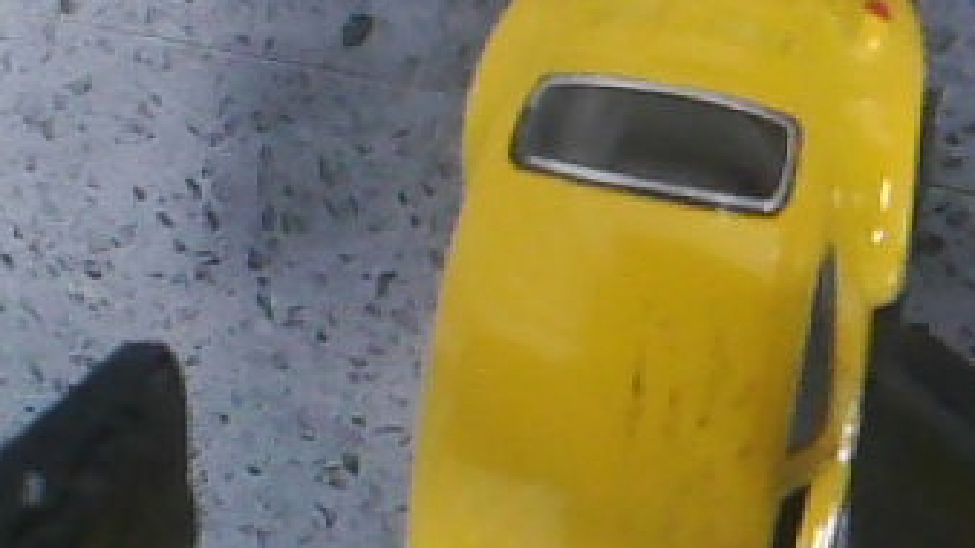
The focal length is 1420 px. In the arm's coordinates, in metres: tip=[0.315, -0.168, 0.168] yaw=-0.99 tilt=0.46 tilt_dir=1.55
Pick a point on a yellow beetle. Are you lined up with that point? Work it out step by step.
Yellow beetle: pixel (659, 393)
Going straight down, the gripper lands at: (539, 474)
Gap right in the picture ≈ 0.010 m
Gap up in the picture ≈ 0.009 m
Picture right, in the arm's axes = (cos(yaw), sin(yaw)) = (cos(-0.99), sin(-0.99)) = (0.549, -0.836)
Picture up, in the arm's axes = (-sin(yaw), cos(yaw)) = (0.836, 0.549)
Move = gap right · picture right + gap up · picture up = 0.010 · (0.549, -0.836) + 0.009 · (0.836, 0.549) = (0.013, -0.003) m
Target = tip + move = (0.315, -0.168) + (0.013, -0.003) = (0.328, -0.171) m
Length of the move = √(0.013² + (-0.003)²) = 0.013 m
Lined up (within 0.02 m)? 0.013 < 0.02, so yes
